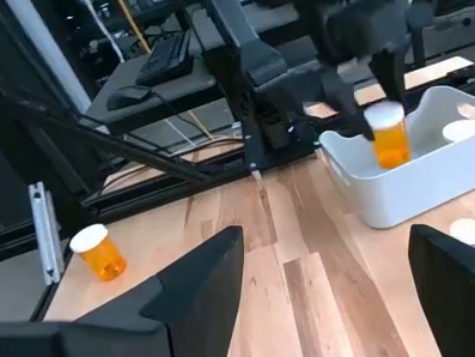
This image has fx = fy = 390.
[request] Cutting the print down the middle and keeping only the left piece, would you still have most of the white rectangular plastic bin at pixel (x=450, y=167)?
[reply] no
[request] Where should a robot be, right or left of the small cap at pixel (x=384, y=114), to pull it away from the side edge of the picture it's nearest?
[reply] left
